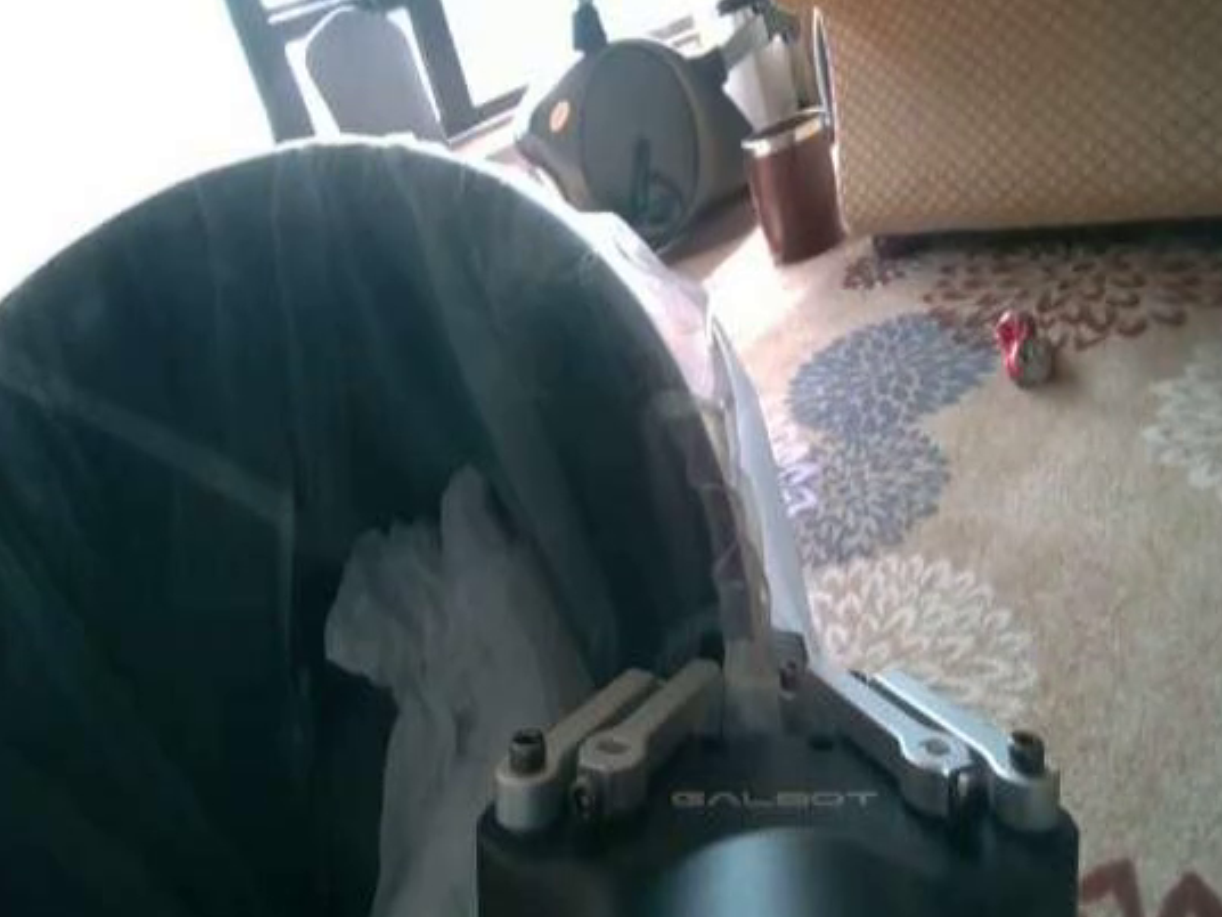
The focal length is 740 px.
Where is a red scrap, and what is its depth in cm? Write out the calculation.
Location: (1022, 345)
Opposite edges: (1014, 311), (1038, 384)
Apparent size = √((1038 - 1014)² + (384 - 311)²) = 77 px
True size ≈ 10.7 cm
Distance = focal length × true size / apparent size = 740 × 10.7 / 77 = 102.8 cm
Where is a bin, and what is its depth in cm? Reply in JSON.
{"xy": [295, 461], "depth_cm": 21.6}
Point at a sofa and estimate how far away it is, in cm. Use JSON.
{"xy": [1070, 51], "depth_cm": 123.7}
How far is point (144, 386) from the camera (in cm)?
19.3
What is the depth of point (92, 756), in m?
0.191
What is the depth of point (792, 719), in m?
0.170
